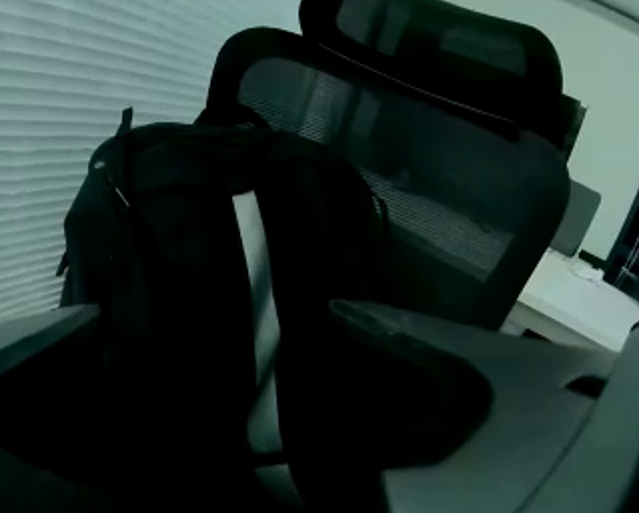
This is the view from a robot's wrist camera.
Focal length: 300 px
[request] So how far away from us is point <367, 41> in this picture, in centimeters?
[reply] 34.1
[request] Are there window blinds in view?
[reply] Yes, on the left
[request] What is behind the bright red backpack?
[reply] The backpack is black; a mesh-backed chair is behind it
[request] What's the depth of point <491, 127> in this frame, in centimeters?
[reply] 38.8
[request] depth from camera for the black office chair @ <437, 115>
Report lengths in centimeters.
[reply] 38.4
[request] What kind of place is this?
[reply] Looks like an office
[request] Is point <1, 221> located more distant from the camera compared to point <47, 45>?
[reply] yes
